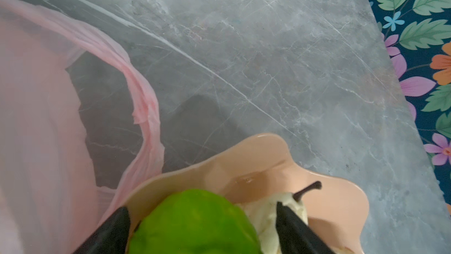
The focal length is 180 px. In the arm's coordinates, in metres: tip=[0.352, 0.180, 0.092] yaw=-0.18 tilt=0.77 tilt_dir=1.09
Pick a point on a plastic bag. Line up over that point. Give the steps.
Plastic bag: at (4, 45)
Where the gripper would land: (174, 192)
Gap right in the image ≈ -0.144 m
Gap up in the image ≈ 0.111 m
Image right, in the arm's axes = (cos(yaw), sin(yaw)) = (cos(-0.18), sin(-0.18)) = (0.984, -0.179)
Image up, in the arm's axes = (-sin(yaw), cos(yaw)) = (0.179, 0.984)
Move = gap right · image right + gap up · image up = -0.144 · (0.984, -0.179) + 0.111 · (0.179, 0.984) = (-0.122, 0.135) m
Goal = tip + move = (0.352, 0.180) + (-0.122, 0.135) = (0.230, 0.315) m
Distance to move = √((-0.122)² + 0.135²) = 0.182 m
Already lined up (within 0.02 m)? 0.182 ≥ 0.02, so no
